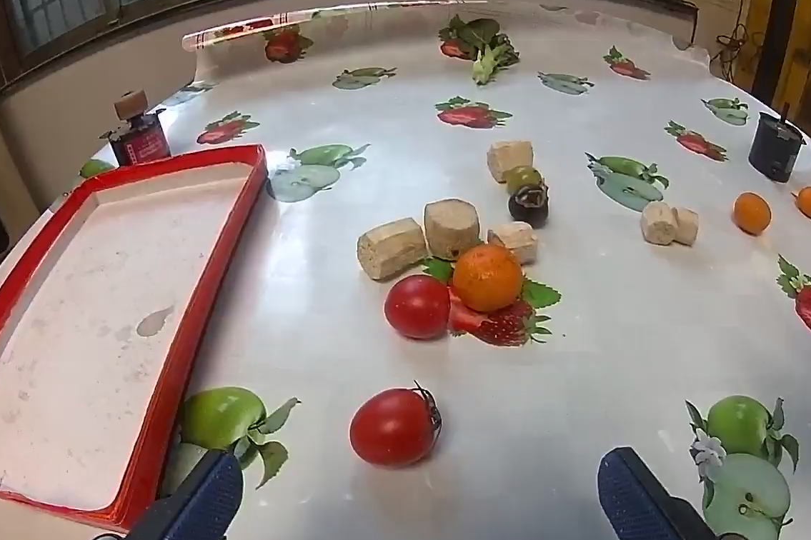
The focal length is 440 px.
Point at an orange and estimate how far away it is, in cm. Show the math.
Location: (486, 282)
Edges: (456, 293), (518, 262)
Size in pixels = sqrt((518 - 456)^2 + (293 - 262)^2) = 69 px
Actual size: about 3.6 cm
Distance from the camera = focal length * actual size / size in pixels = 440 * 3.6 / 69 = 23.0 cm
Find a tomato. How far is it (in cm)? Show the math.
Location: (395, 427)
Edges: (349, 432), (440, 423)
Size in pixels = sqrt((440 - 349)^2 + (432 - 423)^2) = 91 px
Actual size: about 3.7 cm
Distance from the camera = focal length * actual size / size in pixels = 440 * 3.7 / 91 = 17.9 cm
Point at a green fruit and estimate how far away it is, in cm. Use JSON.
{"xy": [736, 421], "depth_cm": 18.4}
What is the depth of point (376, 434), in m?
0.166
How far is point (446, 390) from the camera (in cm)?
20.6
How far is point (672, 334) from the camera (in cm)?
22.3
